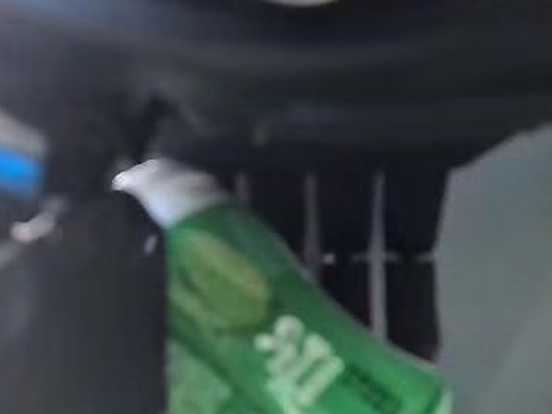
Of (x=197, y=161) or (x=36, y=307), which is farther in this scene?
(x=197, y=161)

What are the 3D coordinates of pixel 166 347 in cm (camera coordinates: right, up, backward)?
(-1.6, -2.1, -6.7)

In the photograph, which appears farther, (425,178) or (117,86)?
(425,178)

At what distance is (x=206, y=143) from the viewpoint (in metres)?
0.078

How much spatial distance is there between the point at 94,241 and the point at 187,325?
2.1 cm

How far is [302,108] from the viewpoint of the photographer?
0.216 feet

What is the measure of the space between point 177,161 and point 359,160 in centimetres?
3.2

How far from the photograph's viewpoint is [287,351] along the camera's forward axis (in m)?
0.068

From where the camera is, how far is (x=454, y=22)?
5.5 centimetres

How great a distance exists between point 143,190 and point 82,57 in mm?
24

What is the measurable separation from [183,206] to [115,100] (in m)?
0.019

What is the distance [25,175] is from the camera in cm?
5.7

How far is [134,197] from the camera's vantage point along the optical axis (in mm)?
61

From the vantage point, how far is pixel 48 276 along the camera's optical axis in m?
0.051

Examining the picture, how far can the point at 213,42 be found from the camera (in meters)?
0.056

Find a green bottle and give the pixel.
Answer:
[285,410]

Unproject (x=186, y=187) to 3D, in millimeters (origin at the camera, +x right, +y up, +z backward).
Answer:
(-14, 3, -78)
